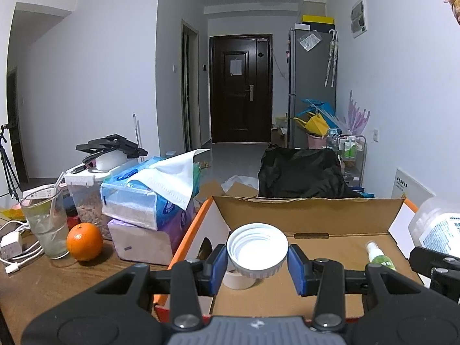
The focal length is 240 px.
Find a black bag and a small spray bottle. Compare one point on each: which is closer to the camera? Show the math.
Black bag: at (289, 172), depth ≈ 143.4 cm
Small spray bottle: at (376, 255), depth ≈ 29.7 cm
Compare the depths: 29.7 < 143.4
Answer: small spray bottle
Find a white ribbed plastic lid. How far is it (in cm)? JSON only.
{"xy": [256, 247], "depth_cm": 16.1}
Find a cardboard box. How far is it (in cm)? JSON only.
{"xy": [334, 229], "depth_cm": 39.0}
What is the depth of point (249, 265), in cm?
14.9
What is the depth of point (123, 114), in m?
2.327
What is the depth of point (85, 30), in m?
1.906
